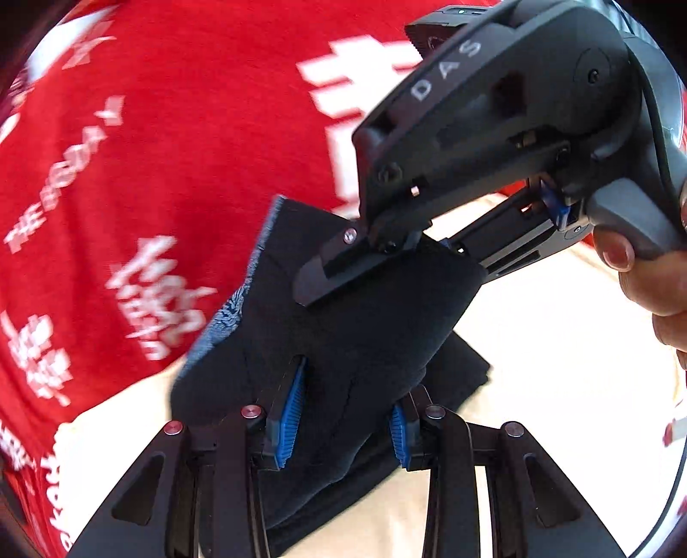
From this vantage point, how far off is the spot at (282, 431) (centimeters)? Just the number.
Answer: 7.5
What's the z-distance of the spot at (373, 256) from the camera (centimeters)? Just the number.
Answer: 8.9
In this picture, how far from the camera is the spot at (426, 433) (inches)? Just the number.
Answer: 2.9
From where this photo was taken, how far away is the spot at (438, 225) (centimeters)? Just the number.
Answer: 32.9
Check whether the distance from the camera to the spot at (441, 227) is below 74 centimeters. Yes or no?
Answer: Yes.
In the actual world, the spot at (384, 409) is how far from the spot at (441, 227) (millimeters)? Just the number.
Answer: 289
